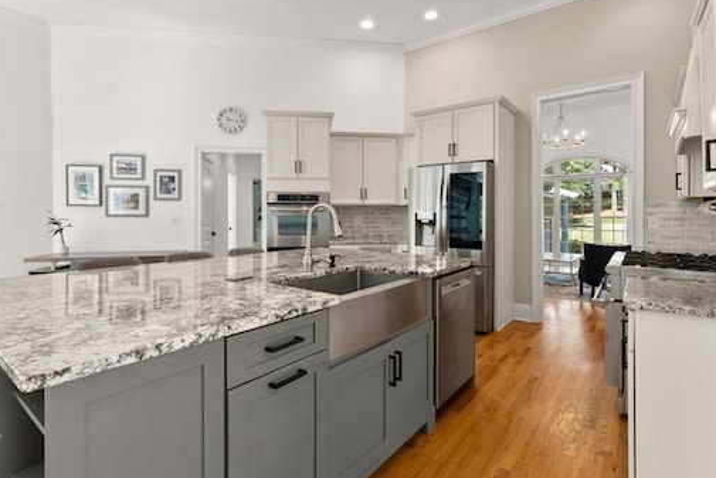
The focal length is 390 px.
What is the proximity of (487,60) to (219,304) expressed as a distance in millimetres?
4519

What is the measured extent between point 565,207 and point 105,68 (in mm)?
7994

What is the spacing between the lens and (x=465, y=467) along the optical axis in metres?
1.98

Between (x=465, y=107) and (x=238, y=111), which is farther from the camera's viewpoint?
(x=238, y=111)

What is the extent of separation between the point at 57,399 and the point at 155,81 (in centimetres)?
508

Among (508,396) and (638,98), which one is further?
(638,98)

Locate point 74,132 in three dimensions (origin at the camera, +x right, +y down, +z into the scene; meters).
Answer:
(-3.49, -1.32, 4.76)

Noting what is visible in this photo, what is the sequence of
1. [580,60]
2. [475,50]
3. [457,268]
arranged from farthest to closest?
[475,50] → [580,60] → [457,268]

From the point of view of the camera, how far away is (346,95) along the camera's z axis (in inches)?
209

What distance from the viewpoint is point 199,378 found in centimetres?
108

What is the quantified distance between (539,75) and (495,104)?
83 cm

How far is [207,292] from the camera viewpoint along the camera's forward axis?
1543mm

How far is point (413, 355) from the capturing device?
206cm

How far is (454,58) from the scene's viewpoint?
4.89 metres

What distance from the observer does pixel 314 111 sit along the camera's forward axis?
5115mm

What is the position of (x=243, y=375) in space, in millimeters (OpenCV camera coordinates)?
(-339, 397, 1188)

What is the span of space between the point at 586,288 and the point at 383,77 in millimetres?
4724

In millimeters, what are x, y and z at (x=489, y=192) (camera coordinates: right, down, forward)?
(1332, -484, 3954)

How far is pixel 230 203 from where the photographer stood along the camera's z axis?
274 inches

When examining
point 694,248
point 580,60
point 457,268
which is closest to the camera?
point 457,268

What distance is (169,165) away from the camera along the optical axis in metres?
5.00

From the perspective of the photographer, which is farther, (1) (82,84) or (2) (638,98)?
(1) (82,84)

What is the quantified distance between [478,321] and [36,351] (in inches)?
147
